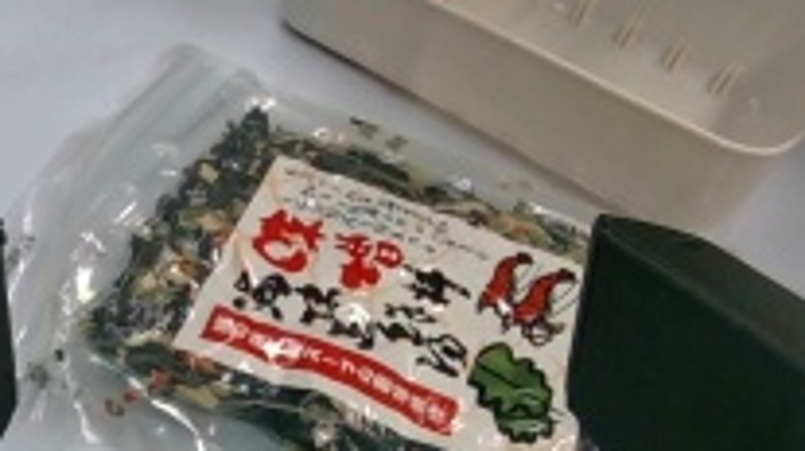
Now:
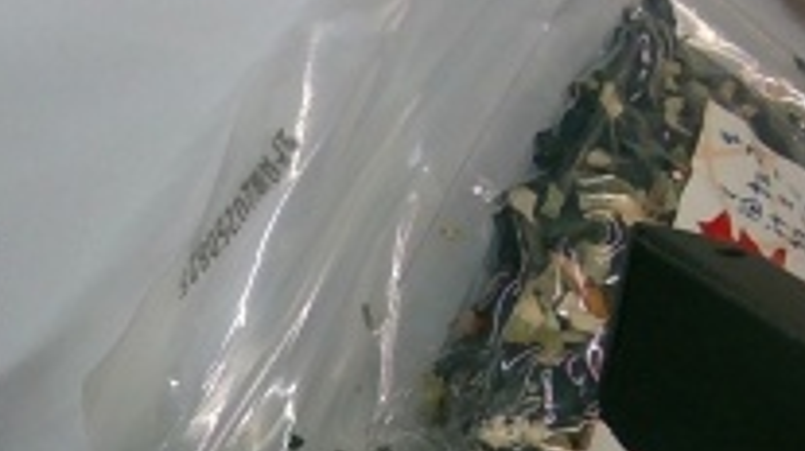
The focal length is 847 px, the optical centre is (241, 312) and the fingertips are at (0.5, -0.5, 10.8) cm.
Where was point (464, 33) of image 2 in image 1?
[123, 161]
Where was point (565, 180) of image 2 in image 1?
[173, 216]
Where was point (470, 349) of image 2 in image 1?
[109, 303]
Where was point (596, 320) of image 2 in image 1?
[189, 278]
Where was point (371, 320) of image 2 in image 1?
[60, 302]
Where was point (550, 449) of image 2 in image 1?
[158, 338]
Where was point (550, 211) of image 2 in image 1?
[161, 233]
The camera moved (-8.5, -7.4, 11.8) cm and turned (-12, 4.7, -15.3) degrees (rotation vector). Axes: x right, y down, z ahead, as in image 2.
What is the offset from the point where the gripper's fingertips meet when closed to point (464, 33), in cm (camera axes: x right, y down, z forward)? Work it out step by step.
Match in image 1: (123, 161)
Lens distortion: small
With the camera's turn undone = (123, 161) rotated by (12, -4.7, 15.3) degrees = (114, -72)
Parallax in x = 114 - 464 = -350 px
Pixels from centre = 114 - 241 = -127 px
Depth = (focal length * move right - pixels from centre * move ahead) / parallax = (847 * (-8.5) - (-127) * 11.8) / (-350) = (-7199.5 - (-1498.6)) / (-350) = -5700.9 / (-350) = 16.3 cm
Right of the camera = (x - centre x) * depth / focal length = (464 - 241) * 16.3 / 847 = 4.3 cm
Down from the camera = (y - centre y) * depth / focal length = (33 - 312) * 16.3 / 847 = -5.4 cm
Offset = (right, down, depth) - fingertips = (4.3, -5.4, 16.3) - (0.5, -0.5, 10.8) = (3.8, -4.9, 5.5) cm
Would the fingertips close on that exact spot? no
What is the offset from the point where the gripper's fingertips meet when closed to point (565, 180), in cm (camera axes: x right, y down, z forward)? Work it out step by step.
Match in image 1: (173, 216)
Lens distortion: small
With the camera's turn undone = (173, 216) rotated by (12, -4.7, 15.3) degrees = (152, 4)
Parallax in x = 152 - 565 = -413 px
Pixels from centre = 152 - 241 = -89 px
Depth = (focal length * move right - pixels from centre * move ahead) / parallax = (847 * (-8.5) - (-89) * 11.8) / (-413) = (-7199.5 - (-1050.2)) / (-413) = -6149.3 / (-413) = 14.9 cm
Right of the camera = (x - centre x) * depth / focal length = (565 - 241) * 14.9 / 847 = 5.7 cm
Down from the camera = (y - centre y) * depth / focal length = (180 - 312) * 14.9 / 847 = -2.3 cm
Offset = (right, down, depth) - fingertips = (5.7, -2.3, 14.9) - (0.5, -0.5, 10.8) = (5.2, -1.8, 4.1) cm
Would the fingertips close on that exact spot? no
